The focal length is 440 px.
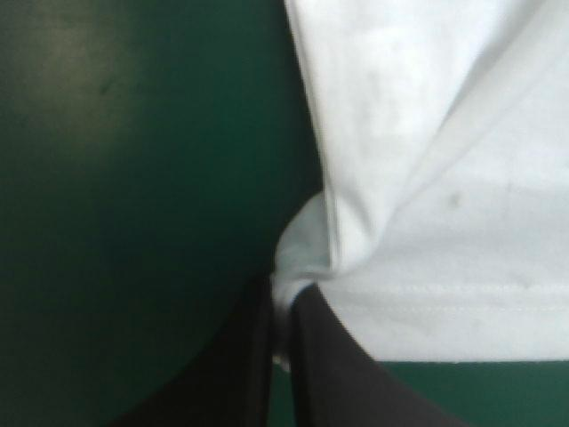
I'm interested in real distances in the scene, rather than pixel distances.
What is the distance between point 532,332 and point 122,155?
0.12 meters

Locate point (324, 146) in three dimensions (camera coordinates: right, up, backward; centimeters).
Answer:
(1.0, 1.0, -10.0)

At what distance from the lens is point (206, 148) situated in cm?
10.3

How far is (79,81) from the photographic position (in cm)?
9.6

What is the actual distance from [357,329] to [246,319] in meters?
0.04

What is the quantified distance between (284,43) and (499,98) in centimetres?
4.9

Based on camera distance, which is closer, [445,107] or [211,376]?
[211,376]

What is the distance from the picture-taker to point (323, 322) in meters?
0.09

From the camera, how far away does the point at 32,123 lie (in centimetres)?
10.0

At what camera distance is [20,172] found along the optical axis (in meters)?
0.10

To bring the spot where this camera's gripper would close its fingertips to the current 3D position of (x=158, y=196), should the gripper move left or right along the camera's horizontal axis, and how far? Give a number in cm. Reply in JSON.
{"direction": "left", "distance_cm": 3.2}

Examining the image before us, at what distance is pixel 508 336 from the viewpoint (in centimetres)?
12.4

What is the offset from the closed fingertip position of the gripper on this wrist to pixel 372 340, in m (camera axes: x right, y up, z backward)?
(0.024, -0.010, -0.002)

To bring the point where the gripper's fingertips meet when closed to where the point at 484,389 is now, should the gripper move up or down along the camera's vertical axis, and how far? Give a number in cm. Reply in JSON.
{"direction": "down", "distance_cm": 2.9}

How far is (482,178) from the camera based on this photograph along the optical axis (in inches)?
4.20

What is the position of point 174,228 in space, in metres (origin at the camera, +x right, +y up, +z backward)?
(-0.027, -0.009, -0.112)

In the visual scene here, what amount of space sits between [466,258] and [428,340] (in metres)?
0.03

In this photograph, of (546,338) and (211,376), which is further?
(546,338)

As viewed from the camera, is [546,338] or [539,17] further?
[546,338]

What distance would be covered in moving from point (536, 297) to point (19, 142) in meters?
0.14

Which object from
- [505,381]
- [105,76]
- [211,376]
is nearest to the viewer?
[211,376]

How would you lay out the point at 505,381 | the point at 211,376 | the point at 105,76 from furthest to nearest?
the point at 505,381, the point at 105,76, the point at 211,376

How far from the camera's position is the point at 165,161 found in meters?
0.10

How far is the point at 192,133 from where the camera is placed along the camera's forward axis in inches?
3.98

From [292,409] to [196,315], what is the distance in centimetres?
4.8

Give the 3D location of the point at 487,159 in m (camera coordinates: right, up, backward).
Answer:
(0.049, 0.008, -0.105)

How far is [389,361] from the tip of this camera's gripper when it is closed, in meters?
0.04
